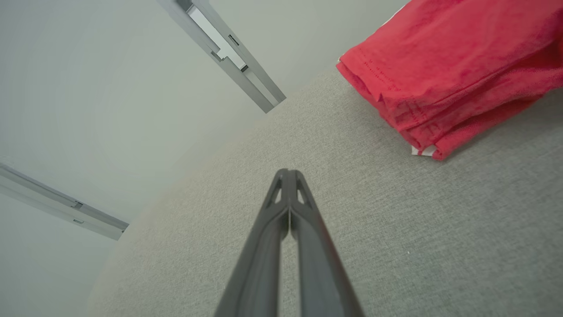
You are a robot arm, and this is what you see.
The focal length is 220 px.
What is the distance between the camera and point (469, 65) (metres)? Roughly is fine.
0.13

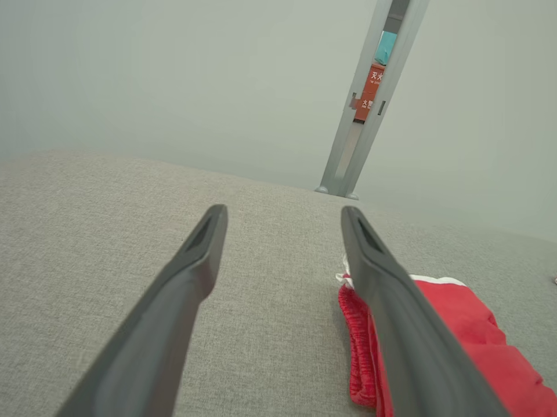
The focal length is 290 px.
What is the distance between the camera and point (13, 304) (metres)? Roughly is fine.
0.21

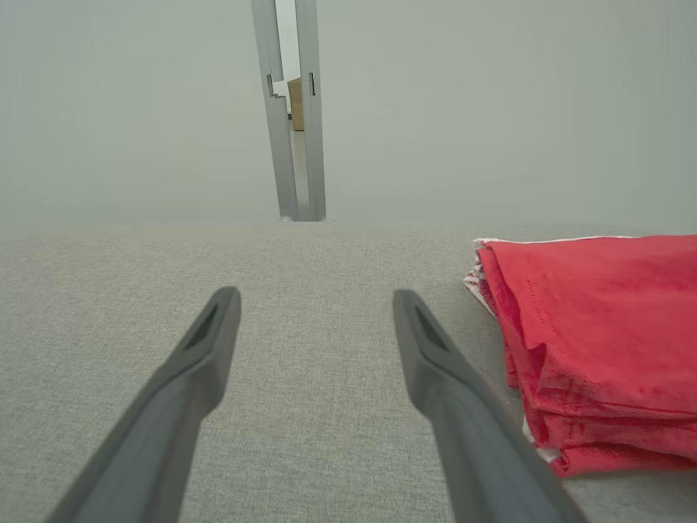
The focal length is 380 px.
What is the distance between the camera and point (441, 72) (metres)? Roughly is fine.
0.64

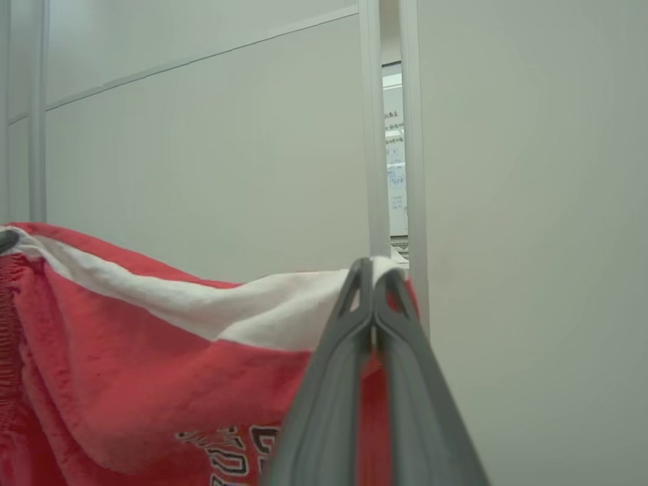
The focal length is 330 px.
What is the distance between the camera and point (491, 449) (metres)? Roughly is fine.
0.52

